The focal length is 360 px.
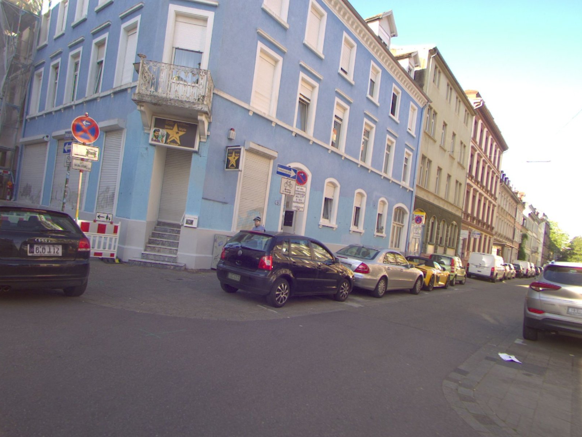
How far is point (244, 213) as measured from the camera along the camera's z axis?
39.2 ft

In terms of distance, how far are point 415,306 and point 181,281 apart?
6.54 meters

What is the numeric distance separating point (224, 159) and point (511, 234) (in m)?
60.8

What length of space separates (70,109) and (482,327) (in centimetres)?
1575

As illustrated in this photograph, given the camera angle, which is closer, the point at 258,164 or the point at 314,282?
the point at 314,282

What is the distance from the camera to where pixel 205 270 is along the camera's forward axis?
35.0 feet

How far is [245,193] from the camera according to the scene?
11.8 meters

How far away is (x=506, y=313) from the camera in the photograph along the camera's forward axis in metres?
11.5

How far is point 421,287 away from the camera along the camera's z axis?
12998 mm

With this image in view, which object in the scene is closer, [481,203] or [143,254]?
[143,254]

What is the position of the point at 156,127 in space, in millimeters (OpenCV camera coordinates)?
(-3846, -2495, 10259)

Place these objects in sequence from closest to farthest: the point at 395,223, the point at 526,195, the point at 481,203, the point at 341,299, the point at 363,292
1. the point at 341,299
2. the point at 363,292
3. the point at 395,223
4. the point at 481,203
5. the point at 526,195

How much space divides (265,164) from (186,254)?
410 centimetres

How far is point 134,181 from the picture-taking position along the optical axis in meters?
10.3

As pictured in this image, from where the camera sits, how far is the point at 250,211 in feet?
39.6

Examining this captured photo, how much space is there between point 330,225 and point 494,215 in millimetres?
38992

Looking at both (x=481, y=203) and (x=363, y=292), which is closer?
(x=363, y=292)

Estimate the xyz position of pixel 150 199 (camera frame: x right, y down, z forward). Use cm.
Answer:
(-414, -54, 1048)

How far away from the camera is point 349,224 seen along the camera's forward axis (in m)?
17.4

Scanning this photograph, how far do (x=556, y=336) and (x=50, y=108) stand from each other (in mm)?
19567

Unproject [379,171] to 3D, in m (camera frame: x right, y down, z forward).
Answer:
(4.82, -2.44, 19.61)

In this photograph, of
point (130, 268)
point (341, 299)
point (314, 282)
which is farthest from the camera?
point (130, 268)

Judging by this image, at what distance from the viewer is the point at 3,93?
661 inches
